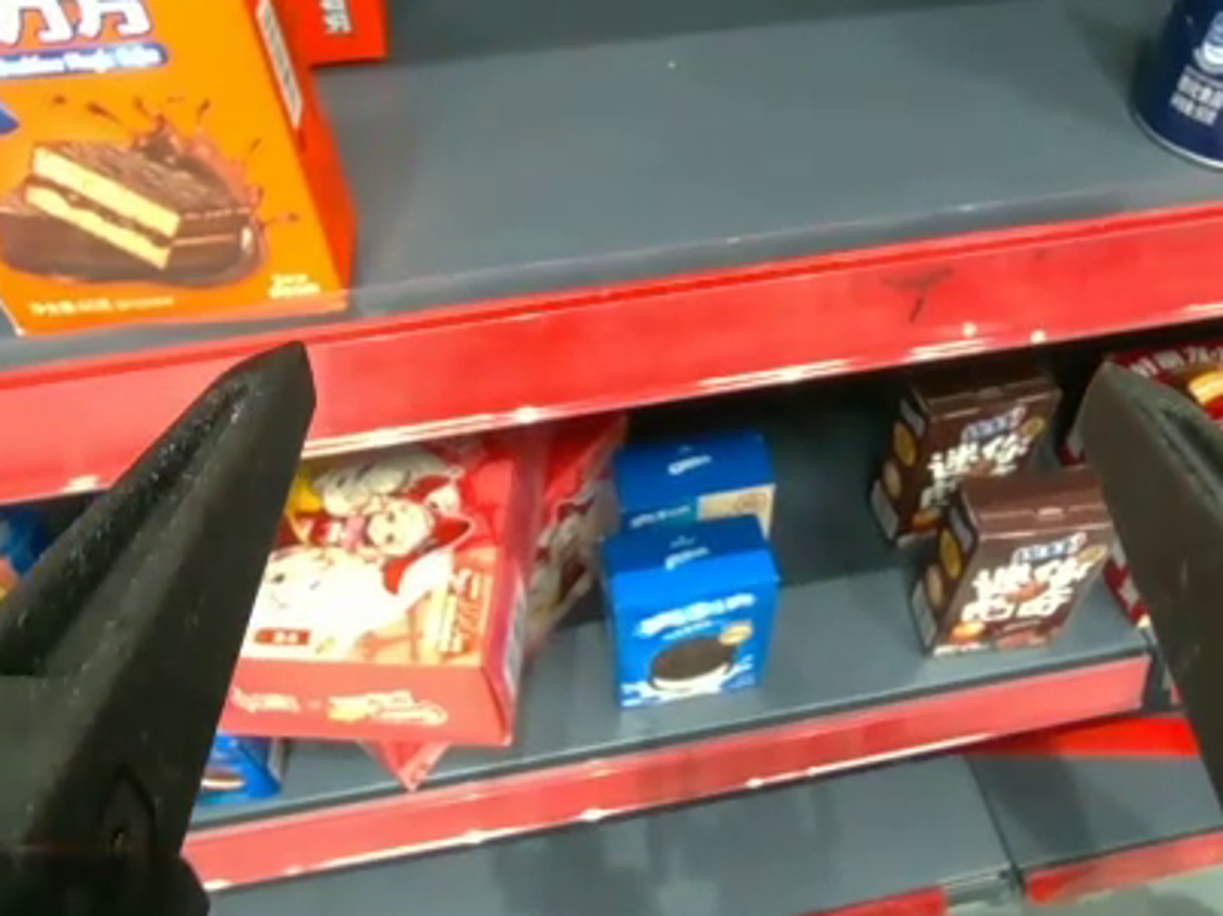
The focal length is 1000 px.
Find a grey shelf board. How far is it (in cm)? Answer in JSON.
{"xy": [728, 71], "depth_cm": 37.9}
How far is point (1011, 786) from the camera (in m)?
1.062
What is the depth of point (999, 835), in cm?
103.5
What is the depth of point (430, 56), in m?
0.390
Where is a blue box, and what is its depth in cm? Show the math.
Location: (689, 573)
Endpoints: (609, 620), (775, 601)
Apparent size = sqrt((775 - 609)^2 + (620 - 601)^2) = 167 px
Actual size ≈ 9.9 cm
Depth = focal length * actual size / apparent size = 1000 * 9.9 / 167 = 59.3 cm
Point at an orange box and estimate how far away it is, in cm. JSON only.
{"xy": [41, 22], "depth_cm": 22.8}
